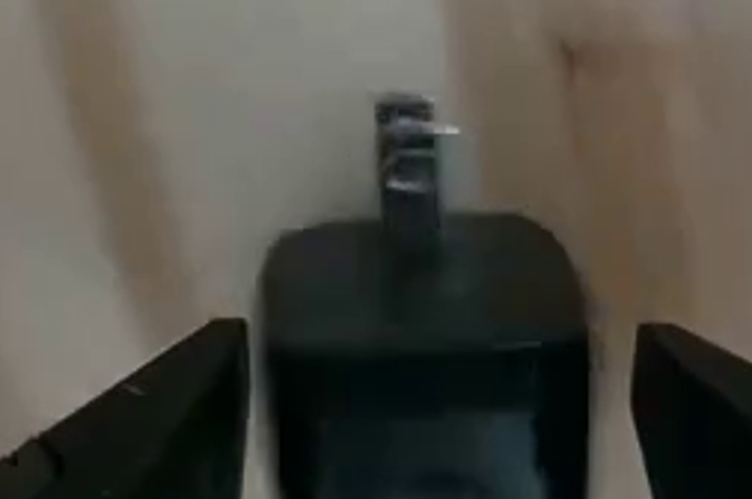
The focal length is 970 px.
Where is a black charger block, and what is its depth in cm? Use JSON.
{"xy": [426, 435], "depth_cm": 8.9}
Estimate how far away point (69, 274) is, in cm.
11.4
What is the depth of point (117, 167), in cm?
11.0
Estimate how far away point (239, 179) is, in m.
0.111
